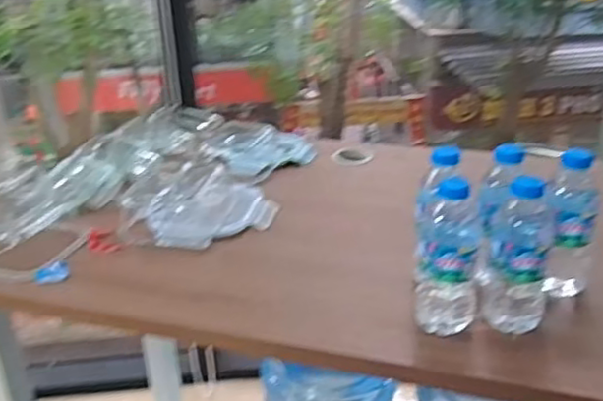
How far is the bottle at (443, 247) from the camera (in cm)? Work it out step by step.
Endpoints: (453, 175), (443, 337)
Real size ≈ 16.9 cm
Apparent size = √((453 - 443)² + (337 - 175)²) = 162 px
Focal length ≈ 670 px
Distance from the camera = focal length · real size / apparent size = 670 · 16.9 / 162 = 69.9 cm
